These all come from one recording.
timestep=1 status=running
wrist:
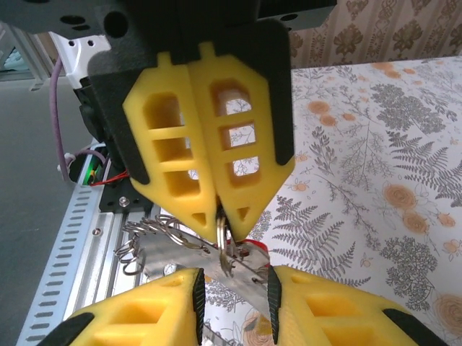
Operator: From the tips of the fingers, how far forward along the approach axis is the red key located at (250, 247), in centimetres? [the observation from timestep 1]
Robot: About 1.4 centimeters.
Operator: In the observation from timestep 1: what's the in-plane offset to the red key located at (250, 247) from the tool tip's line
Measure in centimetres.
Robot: 0.5 centimeters to the right and 0.2 centimeters up.
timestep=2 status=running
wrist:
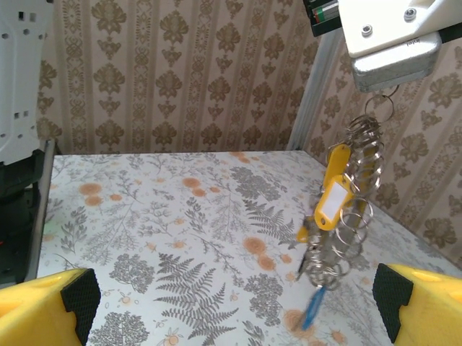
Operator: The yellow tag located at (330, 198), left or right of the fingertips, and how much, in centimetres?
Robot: About 7.6 centimeters to the right, I think.
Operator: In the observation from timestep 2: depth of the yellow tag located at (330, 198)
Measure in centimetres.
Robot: It's about 21.9 centimeters away.
